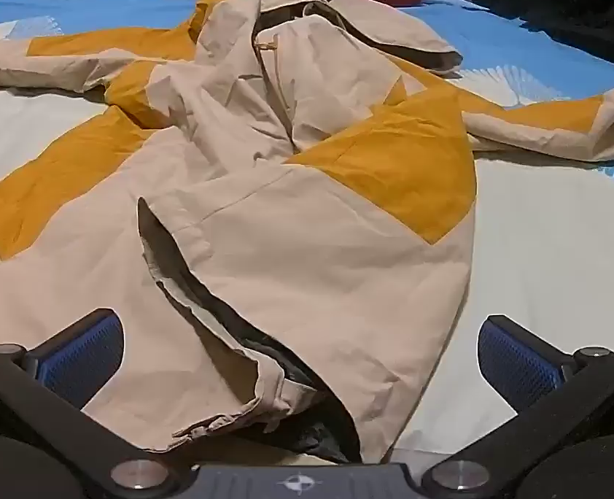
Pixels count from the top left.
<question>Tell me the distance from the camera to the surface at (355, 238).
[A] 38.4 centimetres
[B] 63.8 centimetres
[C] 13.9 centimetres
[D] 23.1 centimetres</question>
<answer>A</answer>
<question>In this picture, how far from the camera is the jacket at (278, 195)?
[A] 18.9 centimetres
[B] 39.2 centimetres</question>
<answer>B</answer>
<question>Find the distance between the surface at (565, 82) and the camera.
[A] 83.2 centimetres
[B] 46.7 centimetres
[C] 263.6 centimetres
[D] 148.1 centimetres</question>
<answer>A</answer>
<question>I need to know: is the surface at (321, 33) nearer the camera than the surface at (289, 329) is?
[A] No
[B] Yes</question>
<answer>A</answer>
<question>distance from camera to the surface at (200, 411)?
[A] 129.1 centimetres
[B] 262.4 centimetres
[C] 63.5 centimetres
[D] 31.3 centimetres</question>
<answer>D</answer>
